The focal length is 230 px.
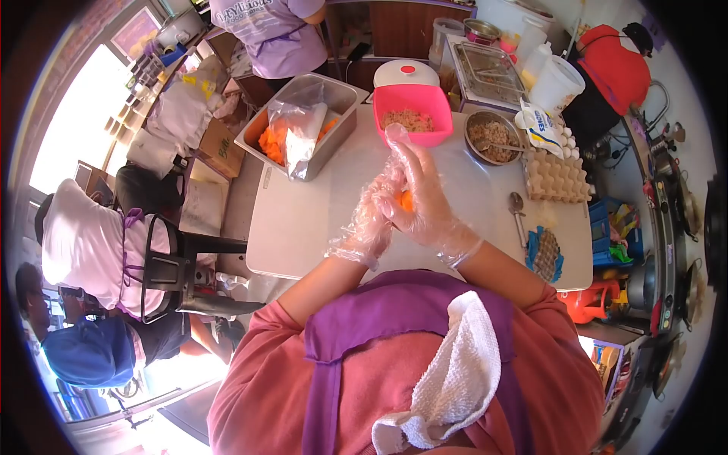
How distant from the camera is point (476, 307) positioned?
15.3cm

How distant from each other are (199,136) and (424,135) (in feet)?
4.063

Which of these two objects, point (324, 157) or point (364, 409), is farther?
point (324, 157)

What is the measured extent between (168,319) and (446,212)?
1.185 m

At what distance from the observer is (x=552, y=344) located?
0.541 feet

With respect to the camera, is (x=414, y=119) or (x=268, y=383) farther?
(x=414, y=119)

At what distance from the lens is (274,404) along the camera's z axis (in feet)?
0.491

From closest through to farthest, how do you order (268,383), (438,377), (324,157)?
1. (438,377)
2. (268,383)
3. (324,157)

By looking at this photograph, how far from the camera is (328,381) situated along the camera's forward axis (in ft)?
0.552

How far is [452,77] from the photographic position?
0.906 metres

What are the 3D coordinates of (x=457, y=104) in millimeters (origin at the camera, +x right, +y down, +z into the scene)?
(364, -530, 799)

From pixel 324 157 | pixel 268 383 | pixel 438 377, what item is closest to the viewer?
pixel 438 377

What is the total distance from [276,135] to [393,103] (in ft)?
1.242

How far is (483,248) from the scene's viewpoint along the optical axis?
0.941 ft

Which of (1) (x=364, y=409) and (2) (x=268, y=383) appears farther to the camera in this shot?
(2) (x=268, y=383)

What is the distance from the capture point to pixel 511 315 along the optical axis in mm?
217

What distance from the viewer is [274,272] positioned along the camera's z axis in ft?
2.104

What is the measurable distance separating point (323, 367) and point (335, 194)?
1.728ft

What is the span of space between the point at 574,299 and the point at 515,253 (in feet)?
2.658

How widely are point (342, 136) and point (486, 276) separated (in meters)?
0.569

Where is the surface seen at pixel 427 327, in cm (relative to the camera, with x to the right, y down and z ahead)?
(5.0, 7.9, 18.0)

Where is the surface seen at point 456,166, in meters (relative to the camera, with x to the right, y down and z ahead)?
(0.278, -0.213, 0.681)

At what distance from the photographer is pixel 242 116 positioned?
4.737 feet
